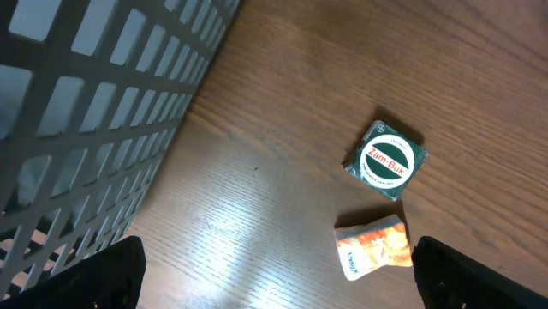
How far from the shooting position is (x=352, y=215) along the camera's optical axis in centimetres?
32.1

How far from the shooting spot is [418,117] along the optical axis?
0.305 metres

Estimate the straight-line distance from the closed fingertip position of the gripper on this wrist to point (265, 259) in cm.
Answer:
25.7

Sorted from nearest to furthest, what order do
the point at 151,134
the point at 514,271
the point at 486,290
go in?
1. the point at 486,290
2. the point at 151,134
3. the point at 514,271

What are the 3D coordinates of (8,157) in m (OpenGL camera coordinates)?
(-0.100, -0.001, -0.103)

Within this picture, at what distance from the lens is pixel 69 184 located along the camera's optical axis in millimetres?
151

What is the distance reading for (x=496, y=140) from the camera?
30.1 centimetres

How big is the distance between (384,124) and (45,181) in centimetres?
27.2

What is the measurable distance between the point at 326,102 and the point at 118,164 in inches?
8.37

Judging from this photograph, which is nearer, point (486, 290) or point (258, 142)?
point (486, 290)

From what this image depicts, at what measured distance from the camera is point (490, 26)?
0.950 ft

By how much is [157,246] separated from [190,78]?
0.696 ft

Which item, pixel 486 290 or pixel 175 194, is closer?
pixel 486 290

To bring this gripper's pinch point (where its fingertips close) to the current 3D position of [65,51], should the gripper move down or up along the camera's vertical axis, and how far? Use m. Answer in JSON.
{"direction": "up", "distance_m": 0.072}

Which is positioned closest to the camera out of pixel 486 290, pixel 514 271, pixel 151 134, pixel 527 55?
pixel 486 290

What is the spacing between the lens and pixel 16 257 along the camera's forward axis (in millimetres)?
137

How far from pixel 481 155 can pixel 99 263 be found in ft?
1.178

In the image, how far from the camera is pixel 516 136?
29.9 centimetres

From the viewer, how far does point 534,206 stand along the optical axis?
0.306 m

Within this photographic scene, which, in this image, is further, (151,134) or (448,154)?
(448,154)

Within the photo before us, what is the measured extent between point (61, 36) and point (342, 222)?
0.979ft

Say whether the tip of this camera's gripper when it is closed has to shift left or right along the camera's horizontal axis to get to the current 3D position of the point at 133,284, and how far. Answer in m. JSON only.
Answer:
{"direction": "left", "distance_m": 0.047}

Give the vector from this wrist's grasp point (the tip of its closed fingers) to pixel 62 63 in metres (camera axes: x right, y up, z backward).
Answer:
(-0.080, 0.068, -0.009)

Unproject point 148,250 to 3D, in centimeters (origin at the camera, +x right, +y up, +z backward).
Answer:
(-15.8, -11.8, -34.3)

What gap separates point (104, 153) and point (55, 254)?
0.070 m

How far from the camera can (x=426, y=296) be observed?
84mm

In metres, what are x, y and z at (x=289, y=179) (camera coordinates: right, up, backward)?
(0.016, -0.028, -0.322)
